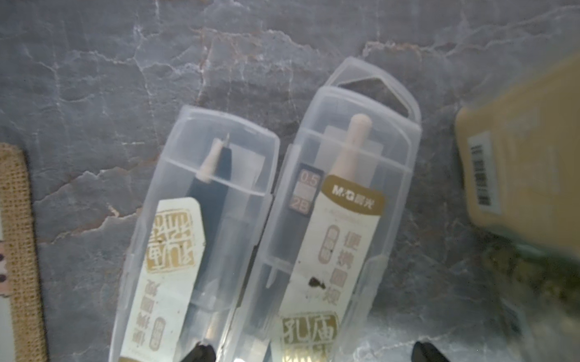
The surface at column 555, row 234 vs the surface at column 441, row 120: is the first one nearer the camera? Yes or no?

yes

Quick one: depth of the surface at column 243, row 242?

11.2 cm

In this picture, how far from the camera is the surface at column 288, row 246?

10.4 cm

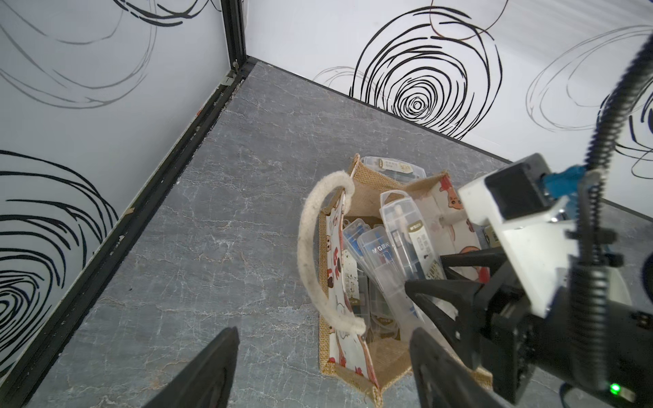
The surface at column 302, row 91 vs the surface at column 375, row 390: is the first one nearer the camera? Yes or no?

no

Quick one: depth of the surface at column 171, row 227?

32.8 cm

In this picture, how far from the camera is the surface at column 218, row 231?

34.1 cm

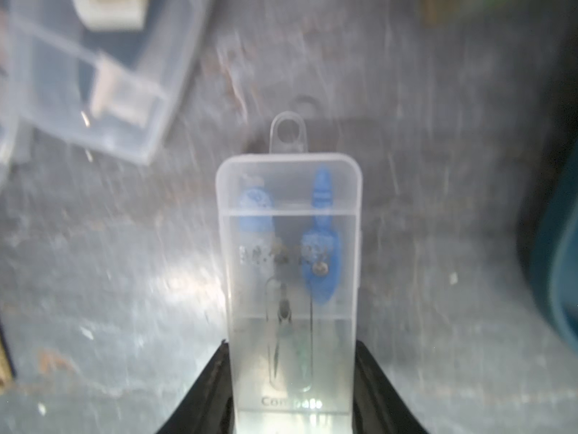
The surface at column 378, row 350 vs the loose case @ column 64, row 75: is the first one nearer the camera? Yes or no?

no

Quick one: depth of the surface at column 497, row 267?

8.4 cm

In this picture, how far from the camera is the surface at column 142, row 227?

9.2 cm

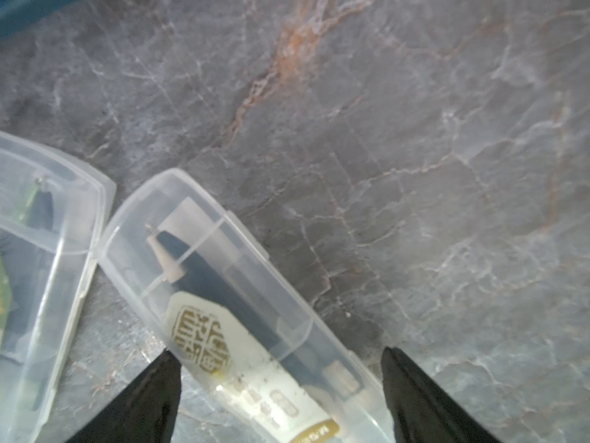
Quick one: depth of the surface at column 253, row 238?

9.1 cm

In this picture, how far from the camera is the surface at column 528, row 197?

8.9 cm

